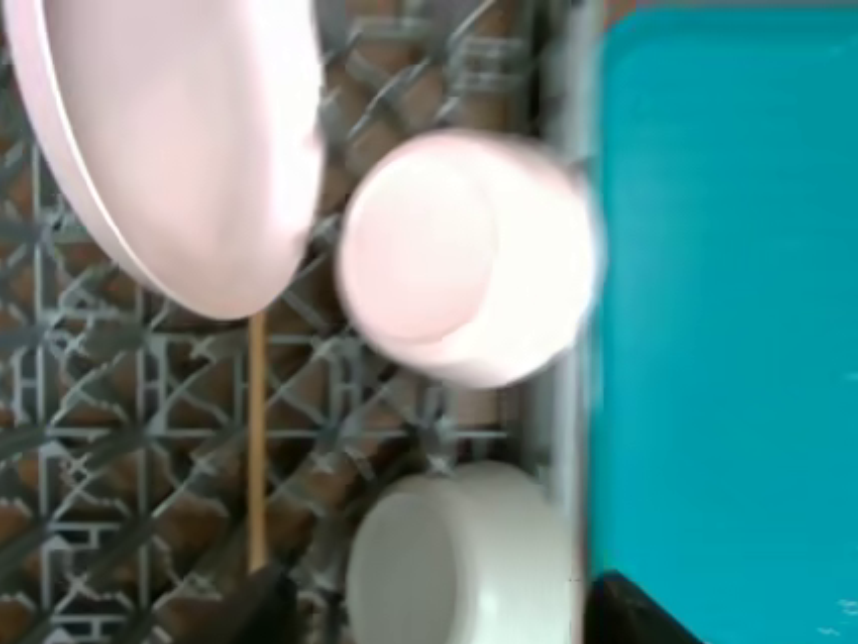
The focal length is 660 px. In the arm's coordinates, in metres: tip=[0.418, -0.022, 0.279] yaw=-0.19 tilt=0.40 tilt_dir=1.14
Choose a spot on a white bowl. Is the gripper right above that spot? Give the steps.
White bowl: pixel (443, 588)
Going straight down, the gripper lands at: (393, 390)
Gap right in the picture ≈ 0.019 m
Gap up in the picture ≈ -0.070 m
Picture right, in the arm's axes = (cos(yaw), sin(yaw)) = (cos(-0.19), sin(-0.19)) = (0.982, -0.189)
Picture up, in the arm's axes = (-sin(yaw), cos(yaw)) = (0.189, 0.982)
Move = gap right × picture right + gap up × picture up = 0.019 × (0.982, -0.189) + (-0.070) × (0.189, 0.982) = (0.005, -0.072) m
New position = tip + move = (0.418, -0.022) + (0.005, -0.072) = (0.423, -0.094) m
Length of the move = √(0.005² + (-0.072)²) = 0.072 m
Lined up (within 0.02 m)? 0.072 ≥ 0.02, so no
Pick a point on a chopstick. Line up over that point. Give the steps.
Chopstick: pixel (257, 433)
Going straight down, the gripper lands at: (393, 390)
Gap right in the picture ≈ -0.072 m
Gap up in the picture ≈ -0.022 m
Picture right, in the arm's axes = (cos(yaw), sin(yaw)) = (cos(-0.19), sin(-0.19)) = (0.982, -0.189)
Picture up, in the arm's axes = (-sin(yaw), cos(yaw)) = (0.189, 0.982)
Move = gap right × picture right + gap up × picture up = -0.072 × (0.982, -0.189) + (-0.022) × (0.189, 0.982) = (-0.075, -0.008) m
New position = tip + move = (0.418, -0.022) + (-0.075, -0.008) = (0.343, -0.030) m
Length of the move = √((-0.075)² + (-0.008)²) = 0.075 m
Lined up before moving (within 0.02 m)? 0.075 ≥ 0.02, so no
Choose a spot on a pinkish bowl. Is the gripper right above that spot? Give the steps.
Pinkish bowl: pixel (453, 251)
Going straight down, the gripper lands at: (393, 390)
Gap right in the picture ≈ 0.022 m
Gap up in the picture ≈ 0.067 m
Picture right, in the arm's axes = (cos(yaw), sin(yaw)) = (cos(-0.19), sin(-0.19)) = (0.982, -0.189)
Picture up, in the arm's axes = (-sin(yaw), cos(yaw)) = (0.189, 0.982)
Move = gap right × picture right + gap up × picture up = 0.022 × (0.982, -0.189) + 0.067 × (0.189, 0.982) = (0.034, 0.062) m
New position = tip + move = (0.418, -0.022) + (0.034, 0.062) = (0.452, 0.040) m
Length of the move = √(0.034² + 0.062²) = 0.071 m
Lined up (within 0.02 m)? 0.071 ≥ 0.02, so no
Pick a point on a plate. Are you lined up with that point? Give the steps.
Plate: pixel (170, 142)
Going straight down, the gripper lands at: (393, 390)
Gap right in the picture ≈ -0.087 m
Gap up in the picture ≈ 0.105 m
Picture right, in the arm's axes = (cos(yaw), sin(yaw)) = (cos(-0.19), sin(-0.19)) = (0.982, -0.189)
Picture up, in the arm's axes = (-sin(yaw), cos(yaw)) = (0.189, 0.982)
Move = gap right × picture right + gap up × picture up = -0.087 × (0.982, -0.189) + 0.105 × (0.189, 0.982) = (-0.066, 0.120) m
New position = tip + move = (0.418, -0.022) + (-0.066, 0.120) = (0.352, 0.098) m
Length of the move = √((-0.066)² + 0.120²) = 0.137 m
Lined up (within 0.02 m)? 0.137 ≥ 0.02, so no
